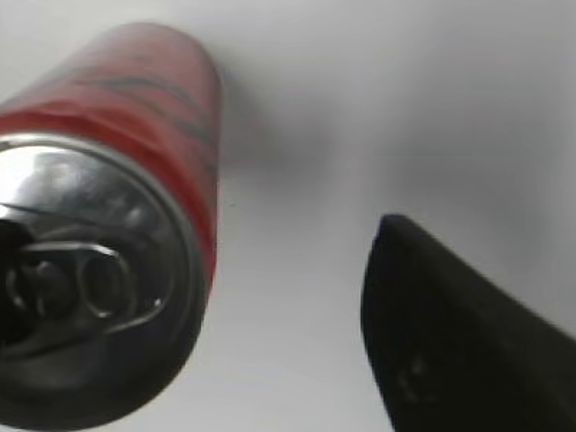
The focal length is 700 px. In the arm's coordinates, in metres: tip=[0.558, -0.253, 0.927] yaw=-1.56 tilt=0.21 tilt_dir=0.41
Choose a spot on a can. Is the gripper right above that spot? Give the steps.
Can: at (98, 160)
Where the gripper would land: (185, 281)
Offset right in the image ≈ -0.015 m
Offset up in the image ≈ 0.021 m
Image right, in the arm's axes = (cos(yaw), sin(yaw)) = (cos(-1.56), sin(-1.56)) = (0.011, -1.000)
Image up, in the arm's axes = (-sin(yaw), cos(yaw)) = (1.000, 0.011)
Move = offset right * image right + offset up * image up = -0.015 * (0.011, -1.000) + 0.021 * (1.000, 0.011) = (0.021, 0.015) m
New position = tip + move = (0.558, -0.253) + (0.021, 0.015) = (0.579, -0.238) m
Distance to move = sqrt(0.021^2 + 0.015^2) = 0.026 m
Lined up (within 0.02 m)? 0.026 >= 0.02, so no
